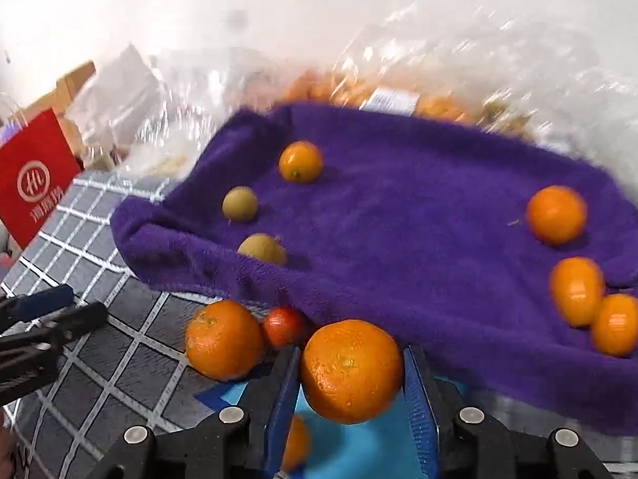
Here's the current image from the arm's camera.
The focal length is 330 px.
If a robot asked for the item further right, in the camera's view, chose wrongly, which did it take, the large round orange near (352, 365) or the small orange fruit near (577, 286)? The large round orange
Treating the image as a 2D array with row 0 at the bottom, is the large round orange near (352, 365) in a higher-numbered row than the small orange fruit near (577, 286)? No
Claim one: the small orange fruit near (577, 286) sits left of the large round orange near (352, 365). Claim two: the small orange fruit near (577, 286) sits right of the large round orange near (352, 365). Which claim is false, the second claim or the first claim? The first claim
